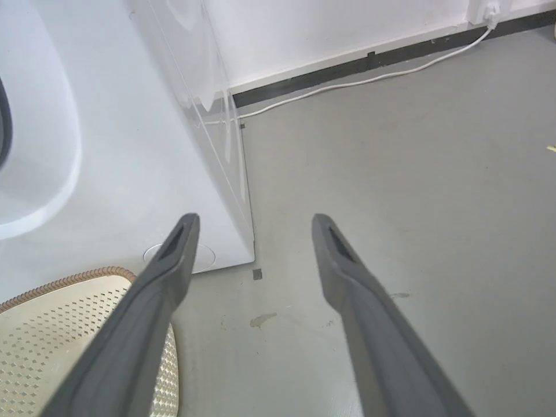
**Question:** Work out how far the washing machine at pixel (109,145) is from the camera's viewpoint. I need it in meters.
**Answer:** ~0.261 m

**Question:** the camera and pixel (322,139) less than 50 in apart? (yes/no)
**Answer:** yes

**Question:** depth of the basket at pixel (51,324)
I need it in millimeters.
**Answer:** ~426 mm

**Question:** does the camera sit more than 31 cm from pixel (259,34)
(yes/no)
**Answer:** yes

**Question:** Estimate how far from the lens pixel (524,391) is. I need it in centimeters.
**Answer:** ~36.4 cm

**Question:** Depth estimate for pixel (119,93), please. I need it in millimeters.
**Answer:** ~225 mm

